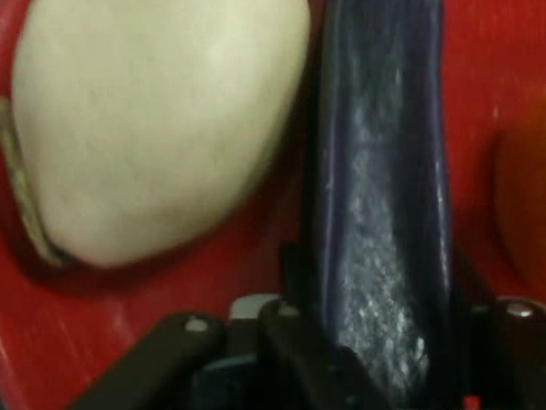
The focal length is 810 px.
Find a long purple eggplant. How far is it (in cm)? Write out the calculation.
Position in the image: (383, 204)
Edge pixels: (319, 113), (442, 113)
Apparent span = 442 - 319 = 123 px
Actual span ~ 2.6 cm
Distance = focal length * actual span / apparent span = 810 * 2.6 / 123 = 17.1 cm
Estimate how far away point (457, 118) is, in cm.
23.8
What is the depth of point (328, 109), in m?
0.169
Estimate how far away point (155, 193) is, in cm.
19.2
